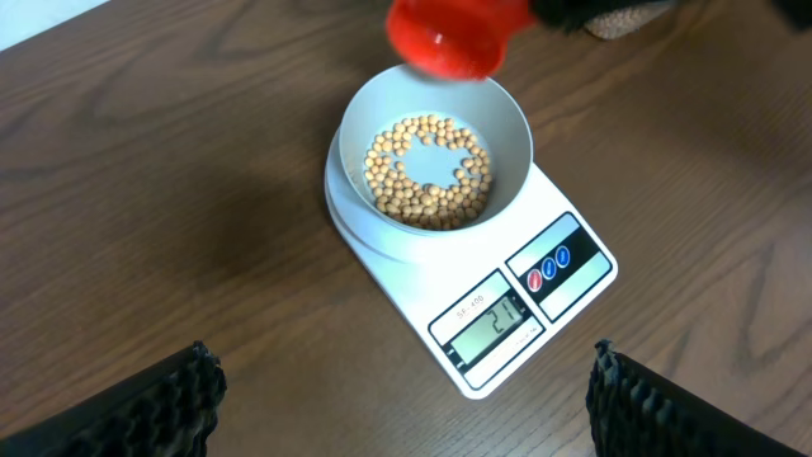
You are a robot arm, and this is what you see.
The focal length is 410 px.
**Question:** What advance is still needed to bring the fingertips level with the bowl at pixel (401, 94) (meters)? Round it.
**Answer:** 0.23

**Question:** What advance is still needed to bring the fingertips level with the white scale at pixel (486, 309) (meters)? Round it.
**Answer:** 0.16

**Question:** What advance is still needed to bring the fingertips level with the scoop at pixel (449, 33) (meters)? Round it.
**Answer:** 0.17

**Question:** What's the left-right separation from the fingertips to the white scale (meters)? Round it.
**Answer:** right: 0.05

**Question:** Can you see if the scoop at pixel (449, 33) is left of the fingertips? Yes or no?
**Answer:** No

**Question:** The bowl at pixel (401, 94): lateral and vertical shift needed to align the TCP (meters)? Round it.
**Answer:** left: 0.00, then up: 0.03

